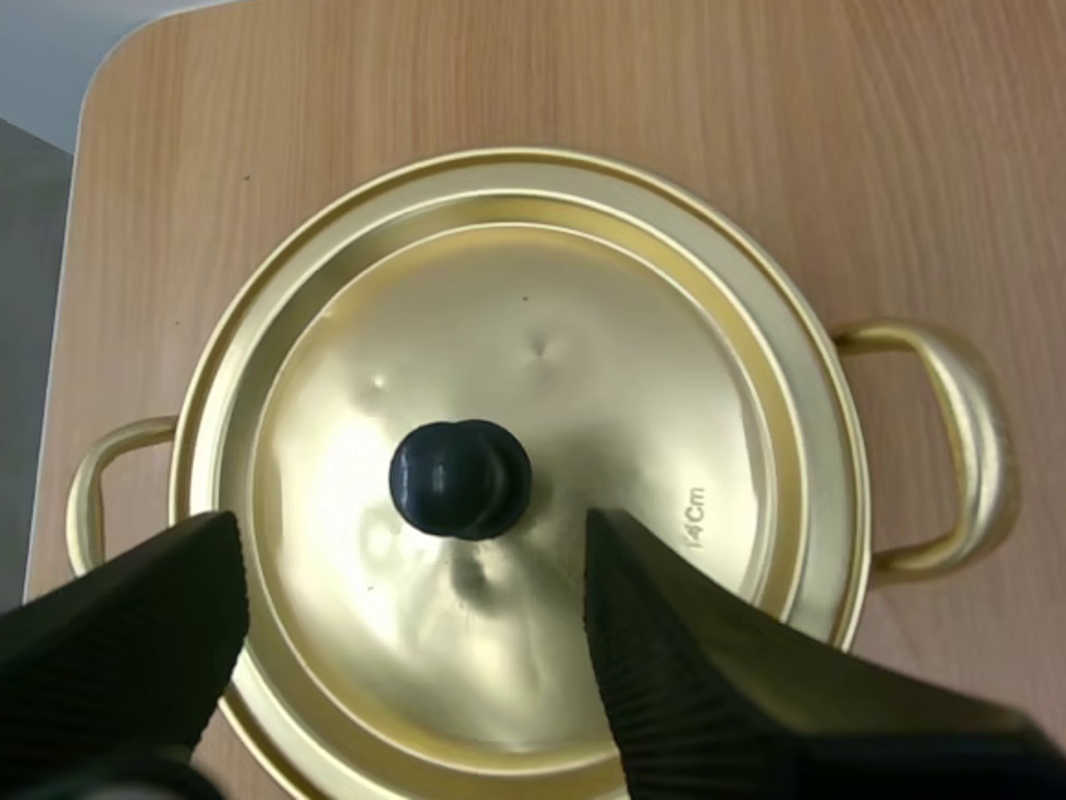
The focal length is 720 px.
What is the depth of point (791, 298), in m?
0.151
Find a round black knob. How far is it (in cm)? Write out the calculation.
Pixel: (460, 477)
Edge pixels: (390, 480), (530, 480)
Size in pixels = 530 − 390 = 140 px
Real size ≈ 2.9 cm
Distance = focal length × real size ÷ size in pixels = 720 × 2.9 ÷ 140 = 14.9 cm
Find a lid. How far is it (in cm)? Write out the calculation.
Pixel: (544, 295)
Edge pixels: (173, 481), (860, 467)
Size in pixels = √((860 − 173)² + (481 − 467)²) = 687 px
Real size ≈ 16.2 cm
Distance = focal length × real size ÷ size in pixels = 720 × 16.2 ÷ 687 = 17.0 cm
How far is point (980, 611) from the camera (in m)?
0.199
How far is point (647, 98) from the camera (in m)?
0.253
